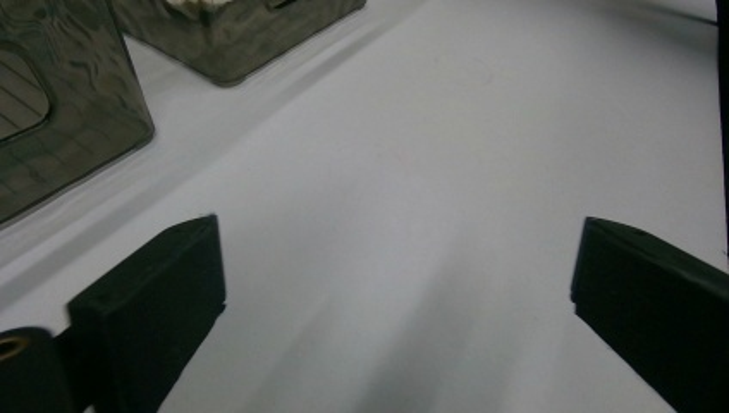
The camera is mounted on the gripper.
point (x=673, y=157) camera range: 23.0 cm
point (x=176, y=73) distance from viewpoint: 20.9 cm
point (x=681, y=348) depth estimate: 6.4 cm
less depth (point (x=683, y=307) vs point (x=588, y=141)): point (x=683, y=307)
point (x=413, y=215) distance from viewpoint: 17.4 cm
